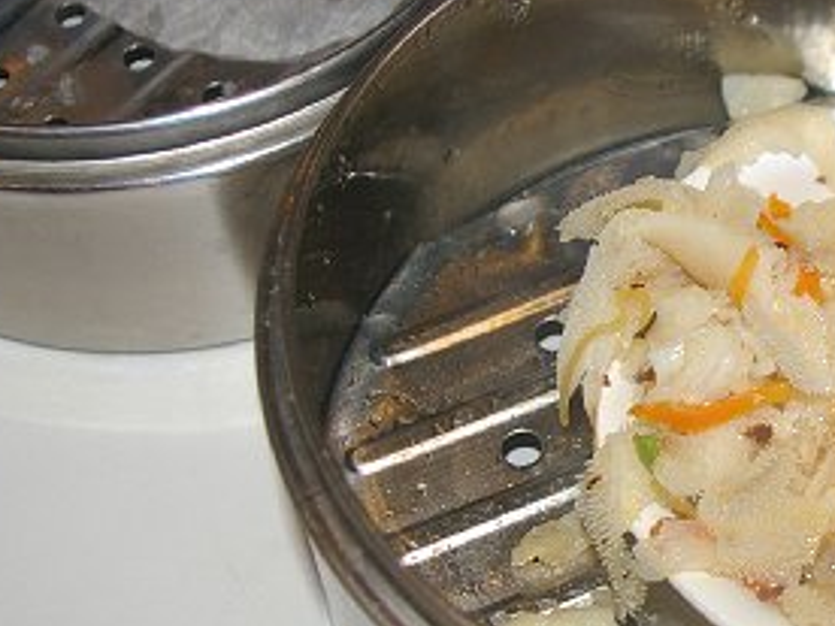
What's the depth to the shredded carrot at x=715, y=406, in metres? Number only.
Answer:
0.402
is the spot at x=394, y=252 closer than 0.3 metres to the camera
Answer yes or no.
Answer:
No
